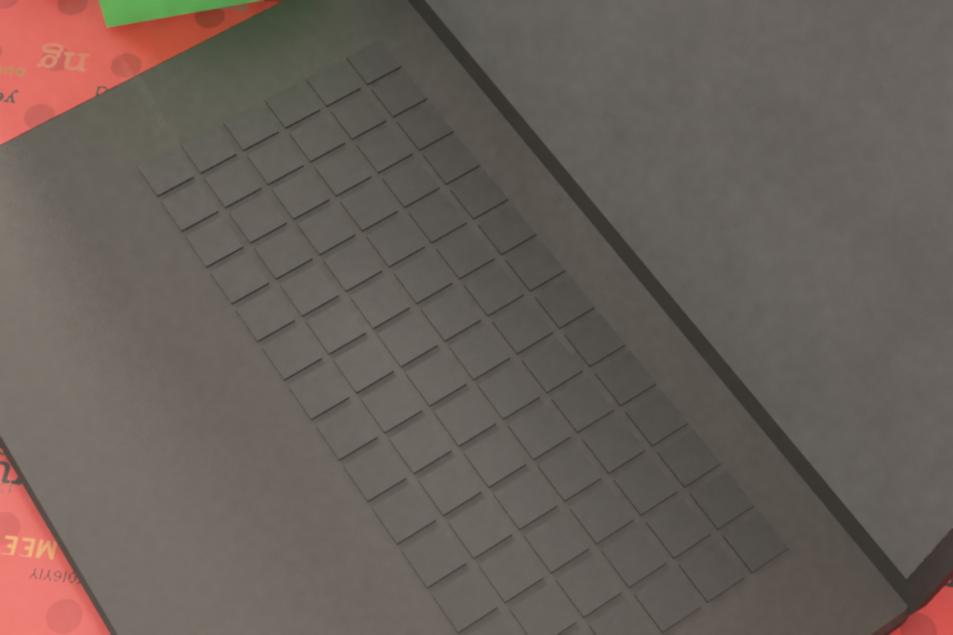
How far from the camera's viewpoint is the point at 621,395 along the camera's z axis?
2.029 feet

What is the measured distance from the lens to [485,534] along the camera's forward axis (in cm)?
59.3

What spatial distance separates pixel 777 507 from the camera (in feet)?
1.964

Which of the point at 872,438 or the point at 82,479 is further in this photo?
the point at 82,479

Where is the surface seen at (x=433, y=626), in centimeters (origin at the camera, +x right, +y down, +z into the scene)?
(-1.5, 10.4, 57.8)

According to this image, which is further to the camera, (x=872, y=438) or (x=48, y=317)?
(x=48, y=317)

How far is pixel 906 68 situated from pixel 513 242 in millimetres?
189

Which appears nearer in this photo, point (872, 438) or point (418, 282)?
point (872, 438)

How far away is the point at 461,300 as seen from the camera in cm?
63.7

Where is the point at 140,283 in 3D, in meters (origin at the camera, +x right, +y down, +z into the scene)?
(-0.125, -0.013, 0.642)

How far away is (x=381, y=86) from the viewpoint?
2.245 ft

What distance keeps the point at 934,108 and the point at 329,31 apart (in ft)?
0.927

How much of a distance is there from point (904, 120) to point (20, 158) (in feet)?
1.126

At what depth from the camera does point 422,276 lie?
64.2 cm

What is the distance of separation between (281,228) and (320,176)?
0.028 metres

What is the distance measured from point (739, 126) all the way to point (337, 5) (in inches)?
8.19

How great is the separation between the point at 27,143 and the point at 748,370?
29.2 cm

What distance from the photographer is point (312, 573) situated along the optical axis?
587 mm

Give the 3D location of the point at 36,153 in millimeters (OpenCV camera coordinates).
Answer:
(-172, -64, 670)

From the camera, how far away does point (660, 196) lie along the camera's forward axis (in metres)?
0.615

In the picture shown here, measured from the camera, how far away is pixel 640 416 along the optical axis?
0.614 metres
